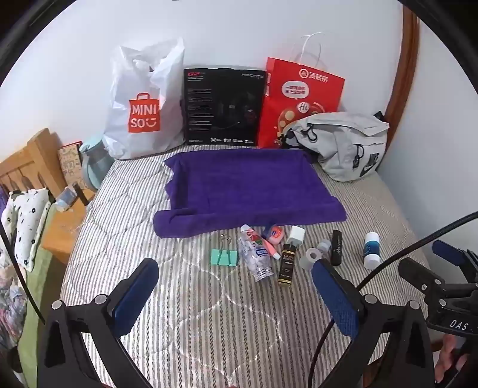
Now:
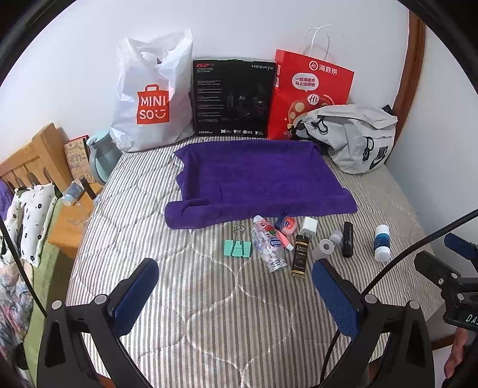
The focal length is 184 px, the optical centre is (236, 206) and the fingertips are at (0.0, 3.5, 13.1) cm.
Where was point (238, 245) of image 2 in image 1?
[225, 254]
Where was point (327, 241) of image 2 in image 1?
[314, 250]
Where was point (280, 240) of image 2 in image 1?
[267, 249]
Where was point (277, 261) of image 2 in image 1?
[263, 270]
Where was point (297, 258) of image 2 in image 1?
[283, 267]
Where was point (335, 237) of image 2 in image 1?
[323, 245]
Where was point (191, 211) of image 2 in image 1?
[179, 220]
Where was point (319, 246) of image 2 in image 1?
[306, 255]
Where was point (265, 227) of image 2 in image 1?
[251, 237]
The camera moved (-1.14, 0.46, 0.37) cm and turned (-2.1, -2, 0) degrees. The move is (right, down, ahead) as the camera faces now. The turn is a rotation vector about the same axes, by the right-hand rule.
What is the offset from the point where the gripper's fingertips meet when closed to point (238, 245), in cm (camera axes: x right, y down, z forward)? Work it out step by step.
In image 1: (225, 254)
Lens distortion: small
Without the rotation = (225, 254) rotated by (2.1, 2, 0) degrees = (232, 247)
Disparity in x = 232 - 238 = -6 px, too small to triangulate
Estimated depth: about 29.0 cm
Right of the camera = (x - centre x) * depth / focal length = (238 - 236) * 29.0 / 184 = 0.3 cm
Down from the camera = (y - centre y) * depth / focal length = (245 - 206) * 29.0 / 184 = 6.1 cm
From the fingertips = (right, down, depth) - fingertips = (0.3, 6.1, 29.0) - (0.0, 3.5, 13.1) = (0.3, 2.6, 15.9) cm
Would closing now pinch that exact spot? no
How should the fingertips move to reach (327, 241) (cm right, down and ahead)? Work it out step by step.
In image 1: (314, 250)
Lens distortion: too large to triangulate
Estimated depth: about 28.0 cm
Right of the camera: about 15.4 cm
Down from the camera: about 6.0 cm
From the fingertips = (right, down, depth) - fingertips = (15.4, 6.0, 28.0) - (0.0, 3.5, 13.1) = (15.4, 2.5, 14.9) cm
Would closing now pinch that exact spot? no
